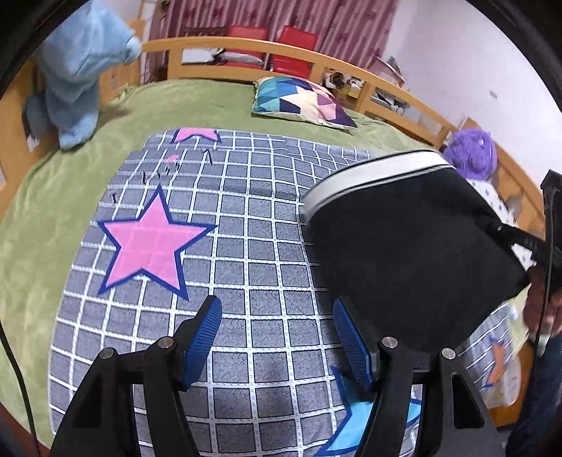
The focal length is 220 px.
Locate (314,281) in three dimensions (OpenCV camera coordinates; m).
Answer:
(0.047, 0.048, 0.272)

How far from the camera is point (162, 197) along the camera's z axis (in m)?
0.298

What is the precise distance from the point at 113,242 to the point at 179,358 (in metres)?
0.258

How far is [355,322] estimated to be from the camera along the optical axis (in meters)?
0.089

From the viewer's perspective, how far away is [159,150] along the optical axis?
1.170ft

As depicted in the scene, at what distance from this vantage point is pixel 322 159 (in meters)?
0.480

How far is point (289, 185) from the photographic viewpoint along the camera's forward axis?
36.9cm

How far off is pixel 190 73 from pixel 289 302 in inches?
40.06

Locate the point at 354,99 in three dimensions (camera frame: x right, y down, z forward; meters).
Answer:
(0.614, -1.154, 1.372)

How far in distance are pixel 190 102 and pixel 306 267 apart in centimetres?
68.0

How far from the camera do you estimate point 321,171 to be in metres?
0.427

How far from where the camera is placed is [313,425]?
0.530 feet

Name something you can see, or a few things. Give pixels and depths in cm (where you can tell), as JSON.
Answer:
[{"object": "green bedspread", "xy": [46, 225]}, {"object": "blue plush toy", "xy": [77, 73]}, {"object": "wooden rail", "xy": [245, 46]}, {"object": "white-striped waistband", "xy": [372, 175]}, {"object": "grey checked quilt", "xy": [245, 246], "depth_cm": 28.3}, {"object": "patchwork pillow", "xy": [301, 100], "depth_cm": 59.2}]

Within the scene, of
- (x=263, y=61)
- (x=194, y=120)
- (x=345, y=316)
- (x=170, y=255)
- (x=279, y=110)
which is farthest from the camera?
(x=263, y=61)

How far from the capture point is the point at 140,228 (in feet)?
0.853

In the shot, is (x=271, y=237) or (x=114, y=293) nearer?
(x=114, y=293)

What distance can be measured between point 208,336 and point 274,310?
15.2 centimetres

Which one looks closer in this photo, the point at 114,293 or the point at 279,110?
the point at 114,293
